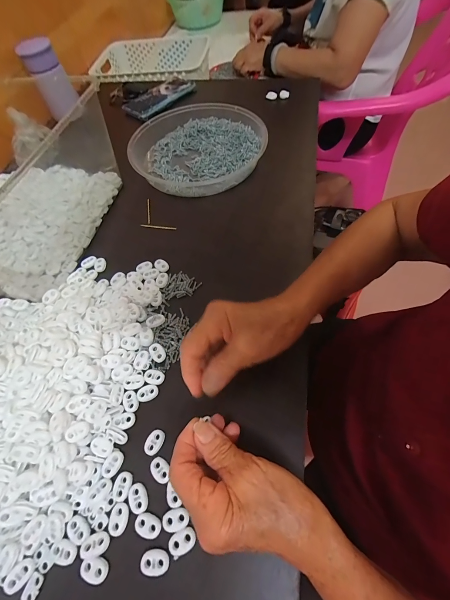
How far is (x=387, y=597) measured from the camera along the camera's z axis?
0.565ft

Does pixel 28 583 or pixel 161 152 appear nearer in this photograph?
pixel 28 583

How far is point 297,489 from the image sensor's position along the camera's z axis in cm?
18.2

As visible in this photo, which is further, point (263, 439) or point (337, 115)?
point (337, 115)

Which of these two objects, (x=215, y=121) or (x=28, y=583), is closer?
(x=28, y=583)

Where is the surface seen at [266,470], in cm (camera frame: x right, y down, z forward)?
(2.8, 11.8, 18.4)

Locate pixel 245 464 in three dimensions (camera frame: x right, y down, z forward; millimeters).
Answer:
(14, 114, 186)

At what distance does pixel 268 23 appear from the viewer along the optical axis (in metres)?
0.961

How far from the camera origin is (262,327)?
21.7 centimetres

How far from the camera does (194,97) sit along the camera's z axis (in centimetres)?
62.3

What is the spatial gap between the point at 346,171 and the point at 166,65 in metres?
0.726

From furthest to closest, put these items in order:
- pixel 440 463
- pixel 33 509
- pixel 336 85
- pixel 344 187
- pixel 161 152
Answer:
pixel 344 187 → pixel 336 85 → pixel 161 152 → pixel 33 509 → pixel 440 463

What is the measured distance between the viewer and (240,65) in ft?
2.709

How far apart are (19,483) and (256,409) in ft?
0.725

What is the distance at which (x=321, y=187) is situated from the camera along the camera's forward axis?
156.8 cm

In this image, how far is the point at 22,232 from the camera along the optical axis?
40.0cm

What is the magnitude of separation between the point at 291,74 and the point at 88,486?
101.2 cm

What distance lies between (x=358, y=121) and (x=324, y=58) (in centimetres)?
19.9

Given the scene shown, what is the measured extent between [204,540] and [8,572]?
19.0 centimetres

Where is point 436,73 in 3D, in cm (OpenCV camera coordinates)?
(72.7, -78.0, 91.9)

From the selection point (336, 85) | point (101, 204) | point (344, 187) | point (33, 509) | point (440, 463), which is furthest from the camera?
point (344, 187)

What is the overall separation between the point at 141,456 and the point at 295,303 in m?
0.204

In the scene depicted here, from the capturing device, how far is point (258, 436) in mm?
261
